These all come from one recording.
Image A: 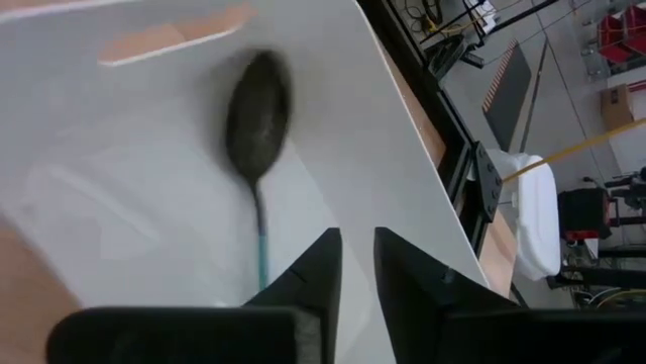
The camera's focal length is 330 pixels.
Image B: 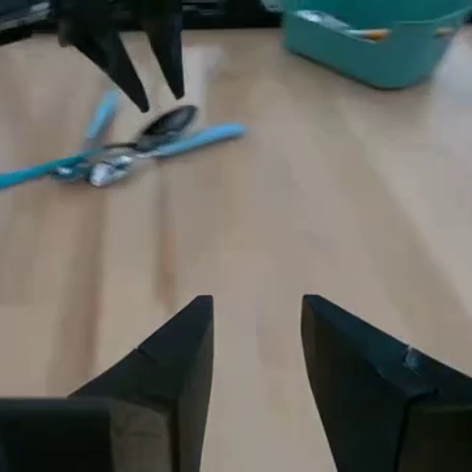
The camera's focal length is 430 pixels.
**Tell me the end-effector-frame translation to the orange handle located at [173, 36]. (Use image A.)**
Left by 9.0 cm, then up by 6.8 cm, then forward by 8.8 cm.

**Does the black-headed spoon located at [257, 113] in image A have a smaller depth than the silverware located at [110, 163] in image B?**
Yes.

